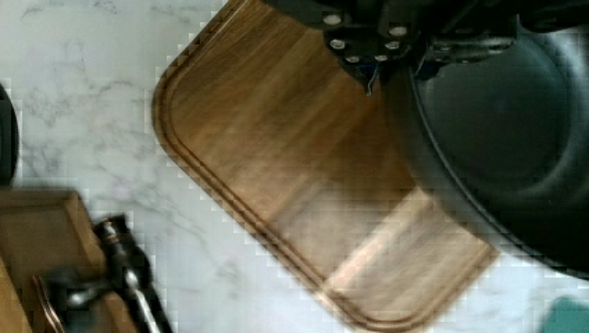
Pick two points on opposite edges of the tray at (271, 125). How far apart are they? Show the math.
True span ~ 30.4 cm
Edges: (192, 43), (456, 296)
Apparent span = sqrt((456 - 192)**2 + (296 - 43)**2) = 366 px
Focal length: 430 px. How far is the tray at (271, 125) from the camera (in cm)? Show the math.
Depth = focal length * true span / apparent span = 430 * 30.4 / 366 = 35.7 cm
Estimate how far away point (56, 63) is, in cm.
37.3
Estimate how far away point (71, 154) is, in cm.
37.1
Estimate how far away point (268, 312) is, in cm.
37.1
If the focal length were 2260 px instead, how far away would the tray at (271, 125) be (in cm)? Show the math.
Depth = focal length * true span / apparent span = 2260 * 30.4 / 366 = 187.7 cm
